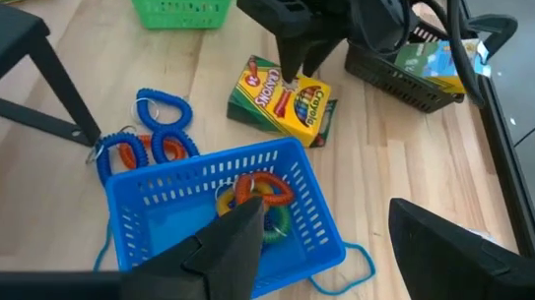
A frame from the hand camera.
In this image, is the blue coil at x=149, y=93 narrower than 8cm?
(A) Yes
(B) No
A
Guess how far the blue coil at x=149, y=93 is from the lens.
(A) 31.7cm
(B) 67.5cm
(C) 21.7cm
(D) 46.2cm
A
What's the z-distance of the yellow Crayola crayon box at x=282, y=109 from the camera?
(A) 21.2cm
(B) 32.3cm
B
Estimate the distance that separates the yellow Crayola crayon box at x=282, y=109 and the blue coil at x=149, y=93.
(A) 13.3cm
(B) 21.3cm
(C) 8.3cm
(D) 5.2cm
A
